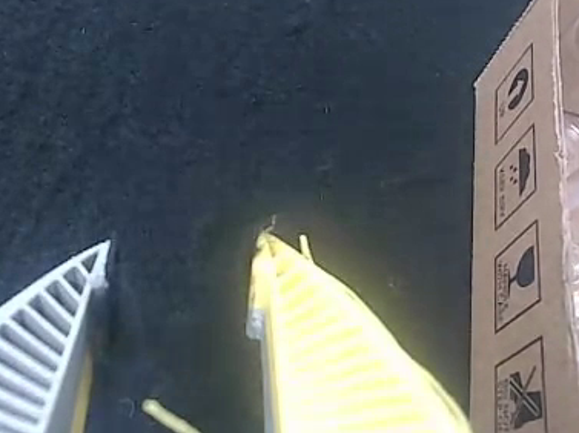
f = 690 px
From this vantage point, how far off is the box located at (521, 254)? Give it in millimetres.
=> 165 millimeters
Estimate how far from the lens the surface at (125, 105) is. Give it in millimetres.
=> 203 millimeters
Okay, how far behind the surface at (415, 399) does the surface at (211, 258) sit? Give it in millimetres.
=> 84 millimeters
If I'm looking through this camera, how far away is the surface at (149, 321)? Give it in millimetres.
=> 168 millimeters
Guess how far the surface at (486, 329) is from the lens. Give it in millimetres.
=> 173 millimeters
How far from the camera would you say the surface at (354, 241) is? Give it in millimetres.
=> 190 millimeters
